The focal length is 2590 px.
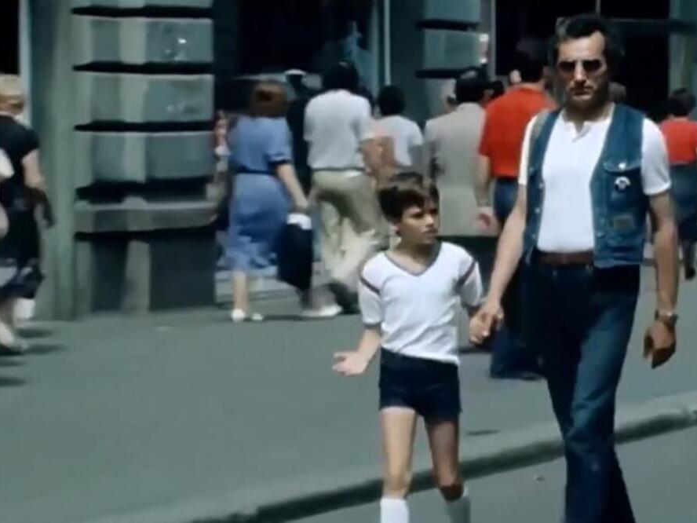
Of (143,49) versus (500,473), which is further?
(143,49)

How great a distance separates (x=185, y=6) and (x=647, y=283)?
530cm

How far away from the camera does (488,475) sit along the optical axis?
11.1m

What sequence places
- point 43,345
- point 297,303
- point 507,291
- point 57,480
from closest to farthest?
1. point 57,480
2. point 507,291
3. point 43,345
4. point 297,303

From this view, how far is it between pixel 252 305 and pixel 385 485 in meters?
10.2

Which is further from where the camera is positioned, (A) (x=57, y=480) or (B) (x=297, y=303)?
(B) (x=297, y=303)

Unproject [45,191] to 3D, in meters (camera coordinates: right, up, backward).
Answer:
(-1.83, 0.42, -15.63)

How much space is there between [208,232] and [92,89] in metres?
1.39

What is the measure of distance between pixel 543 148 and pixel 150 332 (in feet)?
28.5

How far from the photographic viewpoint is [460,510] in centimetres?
864

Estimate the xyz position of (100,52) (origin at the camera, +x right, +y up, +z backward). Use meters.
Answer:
(-1.66, 1.40, -17.32)

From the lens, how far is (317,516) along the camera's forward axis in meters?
9.95

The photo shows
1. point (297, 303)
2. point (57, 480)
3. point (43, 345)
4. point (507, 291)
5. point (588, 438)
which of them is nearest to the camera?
point (588, 438)

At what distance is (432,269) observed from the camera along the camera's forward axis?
856 cm

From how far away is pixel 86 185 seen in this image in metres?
17.4

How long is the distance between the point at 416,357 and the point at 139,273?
9.21 meters

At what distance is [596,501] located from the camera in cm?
831

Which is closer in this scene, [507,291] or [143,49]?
[507,291]

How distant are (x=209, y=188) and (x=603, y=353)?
10333 millimetres

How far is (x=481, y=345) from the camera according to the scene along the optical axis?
8884 mm

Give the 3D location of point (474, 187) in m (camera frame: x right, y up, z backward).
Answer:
(0.74, 0.44, -15.18)

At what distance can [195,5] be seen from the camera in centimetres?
1787

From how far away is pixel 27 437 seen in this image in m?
11.6
